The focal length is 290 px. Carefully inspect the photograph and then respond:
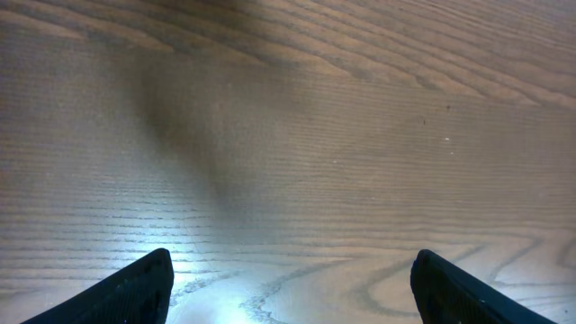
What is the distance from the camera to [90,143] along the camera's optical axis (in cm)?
21.5

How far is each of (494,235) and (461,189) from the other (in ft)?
0.277

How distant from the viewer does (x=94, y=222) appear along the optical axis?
218mm

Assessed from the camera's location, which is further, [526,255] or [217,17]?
[526,255]

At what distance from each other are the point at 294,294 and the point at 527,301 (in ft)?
1.125

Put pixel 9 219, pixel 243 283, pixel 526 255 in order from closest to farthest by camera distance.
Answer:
pixel 9 219 < pixel 243 283 < pixel 526 255

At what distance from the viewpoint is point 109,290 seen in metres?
0.067

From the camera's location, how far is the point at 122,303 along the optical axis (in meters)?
0.071

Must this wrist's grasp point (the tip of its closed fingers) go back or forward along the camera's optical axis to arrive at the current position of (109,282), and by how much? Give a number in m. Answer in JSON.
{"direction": "back", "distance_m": 0.025}

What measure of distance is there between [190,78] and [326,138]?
0.131 metres

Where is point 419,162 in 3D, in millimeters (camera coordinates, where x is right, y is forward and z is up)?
(141, 318, 0)

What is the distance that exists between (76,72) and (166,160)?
88 millimetres

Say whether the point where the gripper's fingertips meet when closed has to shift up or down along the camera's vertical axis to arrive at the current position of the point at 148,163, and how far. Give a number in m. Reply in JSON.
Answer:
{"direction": "up", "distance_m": 0.033}

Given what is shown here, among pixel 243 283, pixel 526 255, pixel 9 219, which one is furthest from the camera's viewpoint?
pixel 526 255

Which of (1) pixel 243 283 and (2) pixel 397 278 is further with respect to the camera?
(2) pixel 397 278

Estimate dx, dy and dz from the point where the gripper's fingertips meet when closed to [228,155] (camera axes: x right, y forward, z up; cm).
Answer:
(-5.2, 15.4, 4.0)

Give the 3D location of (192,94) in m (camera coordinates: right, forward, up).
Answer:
(-0.080, 0.237, 0.055)

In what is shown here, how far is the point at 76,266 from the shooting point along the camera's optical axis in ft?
0.708

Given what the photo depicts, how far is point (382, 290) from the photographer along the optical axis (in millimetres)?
309

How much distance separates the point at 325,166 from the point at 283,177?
0.043 m

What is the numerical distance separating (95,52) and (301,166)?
185 millimetres

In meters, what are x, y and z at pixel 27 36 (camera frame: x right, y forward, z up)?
(-0.181, 0.200, 0.087)

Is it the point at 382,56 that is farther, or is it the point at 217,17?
the point at 382,56

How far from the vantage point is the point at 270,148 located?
26.1cm

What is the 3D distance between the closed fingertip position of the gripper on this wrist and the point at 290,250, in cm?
18.3

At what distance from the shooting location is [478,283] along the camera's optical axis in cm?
6.9

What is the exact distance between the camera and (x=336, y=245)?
0.288m
